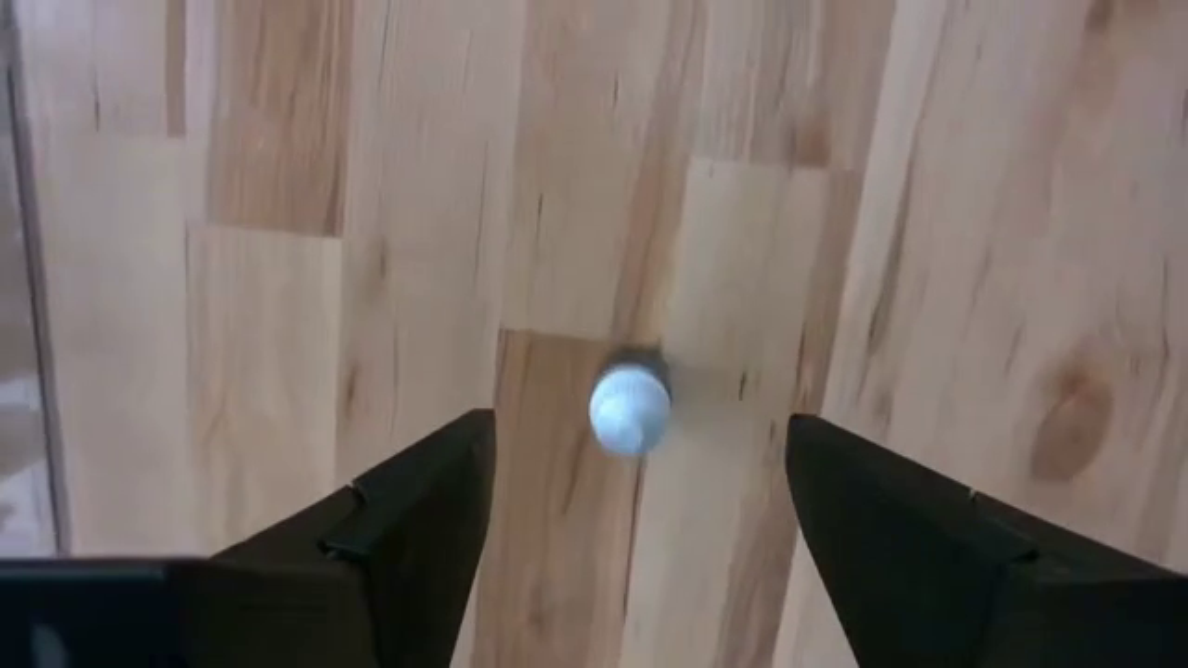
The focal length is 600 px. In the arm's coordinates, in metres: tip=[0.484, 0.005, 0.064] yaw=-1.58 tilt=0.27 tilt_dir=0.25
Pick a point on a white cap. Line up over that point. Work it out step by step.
White cap: pixel (628, 399)
Where the gripper would land: (653, 429)
Gap right in the picture ≈ -0.005 m
Gap up in the picture ≈ 0.005 m
Picture right, in the arm's axes = (cos(yaw), sin(yaw)) = (cos(-1.58), sin(-1.58)) = (-0.009, -1.000)
Picture up, in the arm's axes = (-sin(yaw), cos(yaw)) = (1.000, -0.009)
Move = gap right × picture right + gap up × picture up = -0.005 × (-0.009, -1.000) + 0.005 × (1.000, -0.009) = (0.005, 0.005) m
New position = tip + move = (0.484, 0.005) + (0.005, 0.005) = (0.489, 0.010) m
Distance to move = √(0.005² + 0.005²) = 0.007 m
Lined up before the move (within 0.02 m)? 0.007 < 0.02, so yes
